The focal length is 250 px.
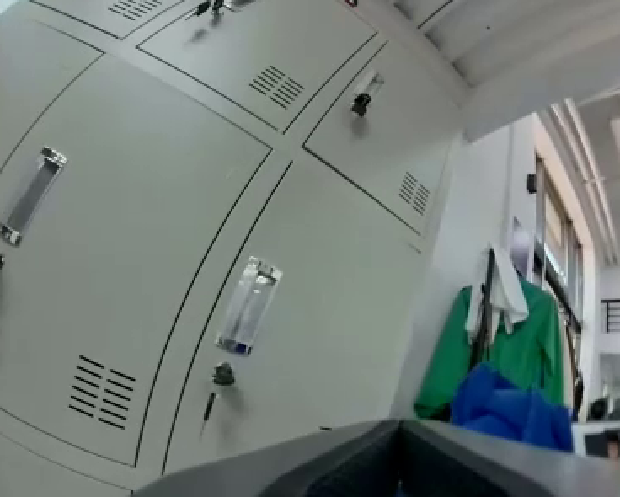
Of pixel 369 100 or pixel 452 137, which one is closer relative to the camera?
pixel 369 100

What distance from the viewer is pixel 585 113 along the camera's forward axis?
94.09 inches

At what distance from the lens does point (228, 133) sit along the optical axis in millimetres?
340

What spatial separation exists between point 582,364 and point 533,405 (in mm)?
5650

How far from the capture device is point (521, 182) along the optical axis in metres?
1.728

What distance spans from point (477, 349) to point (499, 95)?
140.2cm

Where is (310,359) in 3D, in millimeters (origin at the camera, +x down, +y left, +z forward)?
(142, 4, 313)

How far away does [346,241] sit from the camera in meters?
0.372

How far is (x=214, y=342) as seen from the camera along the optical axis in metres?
0.280

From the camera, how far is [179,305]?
276 millimetres

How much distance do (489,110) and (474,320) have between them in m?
1.272

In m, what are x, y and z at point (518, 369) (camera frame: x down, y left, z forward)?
(0.454, -0.776, 0.677)

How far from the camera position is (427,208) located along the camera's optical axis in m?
0.457

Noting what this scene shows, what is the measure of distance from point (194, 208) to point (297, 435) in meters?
0.303

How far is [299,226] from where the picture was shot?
350 millimetres

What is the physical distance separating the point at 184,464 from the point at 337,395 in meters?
0.210

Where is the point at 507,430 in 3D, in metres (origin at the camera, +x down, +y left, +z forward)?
(0.087, -0.091, 0.077)

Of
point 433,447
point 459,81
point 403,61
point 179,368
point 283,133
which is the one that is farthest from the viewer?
point 459,81

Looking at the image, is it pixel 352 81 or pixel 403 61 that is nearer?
pixel 352 81

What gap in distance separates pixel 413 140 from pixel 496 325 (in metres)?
0.806

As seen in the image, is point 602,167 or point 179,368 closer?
point 179,368

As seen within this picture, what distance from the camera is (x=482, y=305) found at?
825 millimetres

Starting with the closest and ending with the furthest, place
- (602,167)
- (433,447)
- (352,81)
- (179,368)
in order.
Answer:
(433,447)
(179,368)
(352,81)
(602,167)
